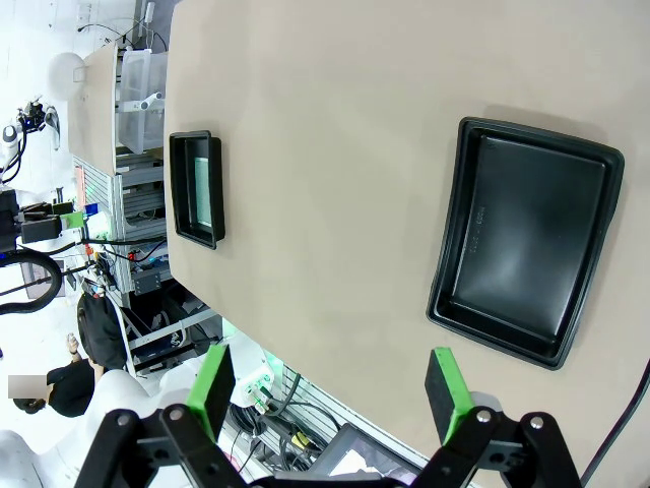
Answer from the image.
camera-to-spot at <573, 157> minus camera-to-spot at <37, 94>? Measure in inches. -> -69 inches
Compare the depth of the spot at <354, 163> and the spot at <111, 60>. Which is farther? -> the spot at <111, 60>
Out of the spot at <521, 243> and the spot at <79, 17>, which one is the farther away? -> the spot at <79, 17>
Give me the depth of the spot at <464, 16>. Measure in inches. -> 10 inches
